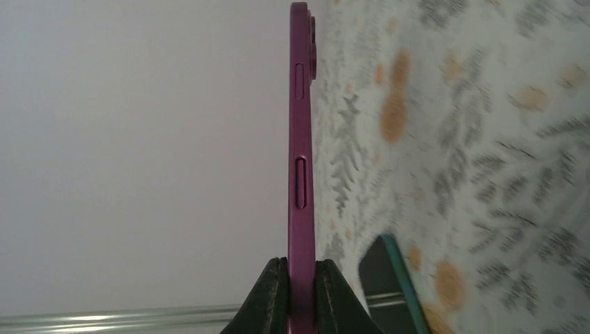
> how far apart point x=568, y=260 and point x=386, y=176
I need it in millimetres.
158 millimetres.
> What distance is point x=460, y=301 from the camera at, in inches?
7.1 inches.
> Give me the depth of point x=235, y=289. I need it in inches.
26.0 inches.
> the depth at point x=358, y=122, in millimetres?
342 millimetres.
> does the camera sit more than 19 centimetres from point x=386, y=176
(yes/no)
Yes.
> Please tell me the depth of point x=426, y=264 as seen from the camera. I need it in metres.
0.212 metres.
